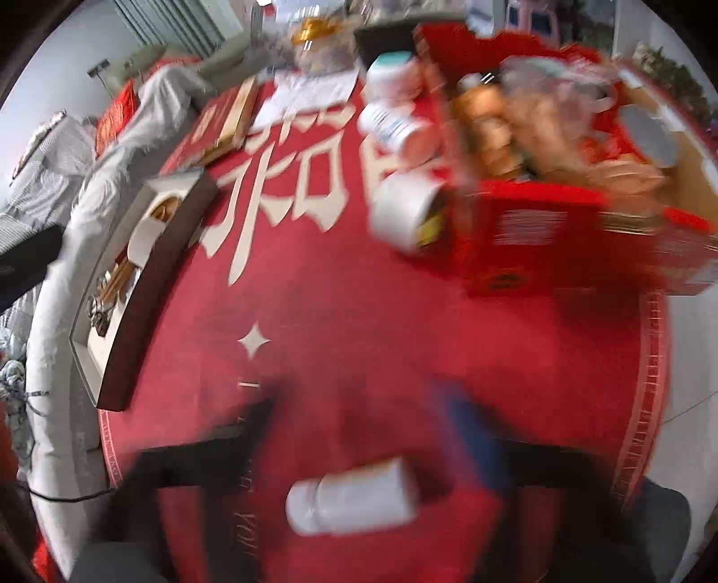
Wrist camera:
What's the range from the camera to the red carton seen at (552, 233) (centimetres)?

9.0 centimetres.

What's the range from the camera to the point at (440, 444) (centimetres)?

13.6 centimetres.

What's the range from the camera to the point at (413, 132) (centimetres)?

17.6 centimetres.

What's the range from the camera to the point at (501, 323) (centimetres)?

15.0 centimetres.

What's the range from the camera to the point at (194, 262) (centimetres)?

23.9 centimetres.

What's the range from the camera to the point at (318, 227) (centimetres)?

20.9 centimetres.

Camera distance of the point at (228, 350) (centimetres)?

19.1 centimetres.

Give me the depth of the point at (374, 206). Give it in centimetres.

15.1 centimetres.

